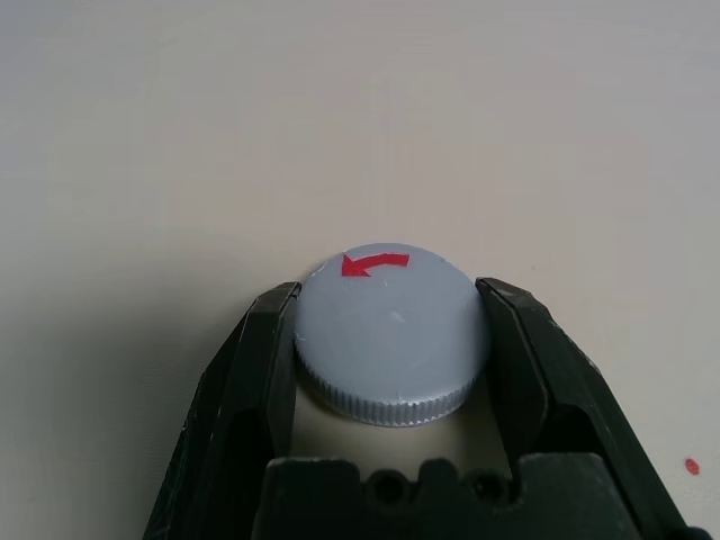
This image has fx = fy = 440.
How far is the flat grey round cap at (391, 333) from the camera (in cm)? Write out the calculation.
Actual span ≈ 5.0 cm
Endpoints: (391, 243), (391, 426)
Span in the image = 426 − 243 = 183 px
Depth = focal length × actual span ÷ span in the image = 440 × 5.0 ÷ 183 = 12.0 cm
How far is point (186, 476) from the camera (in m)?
0.067
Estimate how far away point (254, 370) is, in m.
0.084
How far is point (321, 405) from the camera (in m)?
0.121
